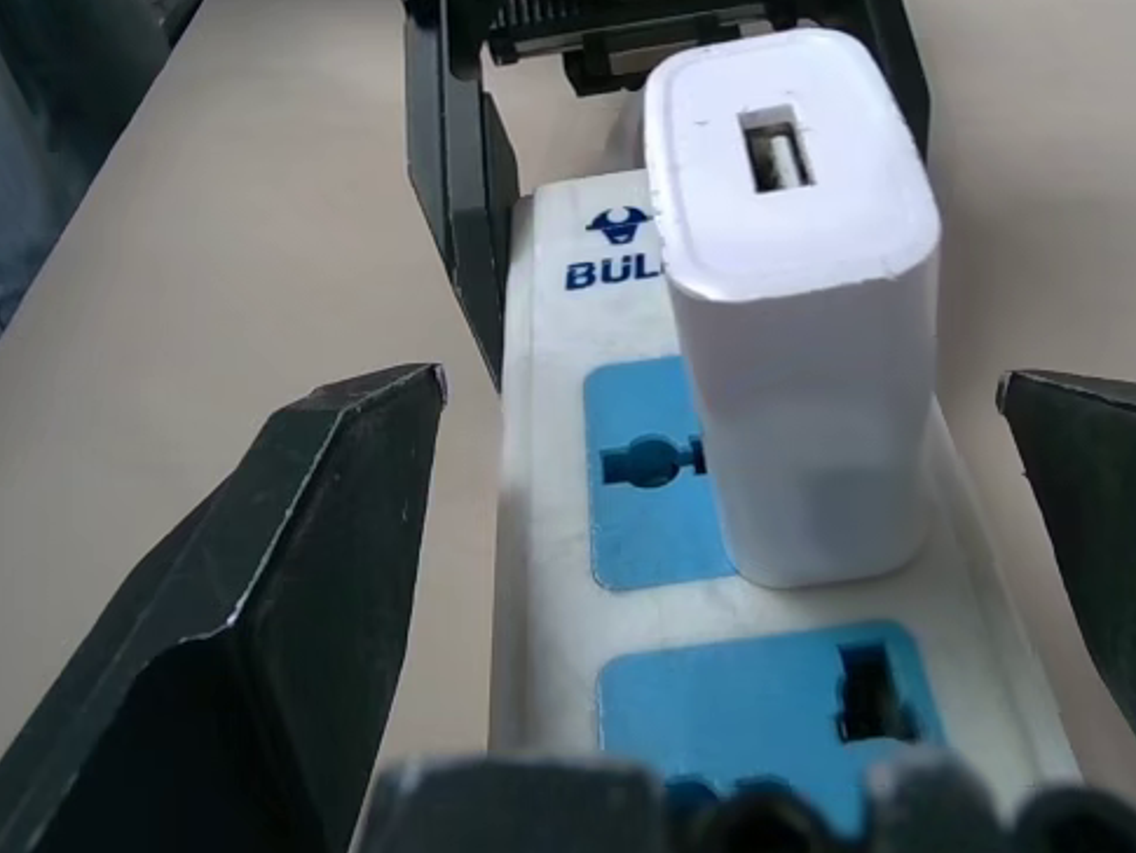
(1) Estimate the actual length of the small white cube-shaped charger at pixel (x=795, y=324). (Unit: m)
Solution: 0.056 metres
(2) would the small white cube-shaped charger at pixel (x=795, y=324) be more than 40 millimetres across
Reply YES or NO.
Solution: NO
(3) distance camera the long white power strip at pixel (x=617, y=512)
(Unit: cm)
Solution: 10.5 centimetres
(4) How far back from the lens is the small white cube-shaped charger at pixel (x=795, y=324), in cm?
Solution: 7.3 centimetres
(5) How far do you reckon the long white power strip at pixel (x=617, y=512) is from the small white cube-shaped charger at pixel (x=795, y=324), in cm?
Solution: 4.2 centimetres
